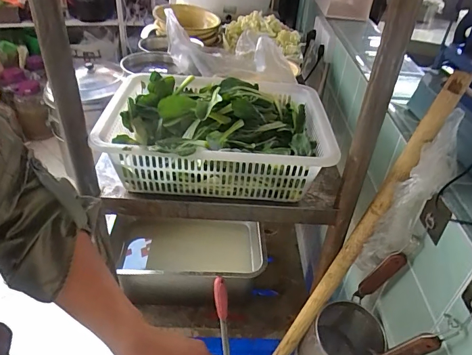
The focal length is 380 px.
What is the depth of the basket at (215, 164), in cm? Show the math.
Endpoints: (90, 133), (340, 149)
Real span ≈ 47.8 cm
Span in pixels = √((340 - 90)² + (149 - 133)²) = 251 px
Depth = focal length × real span / span in pixels = 380 × 47.8 / 251 = 72.4 cm
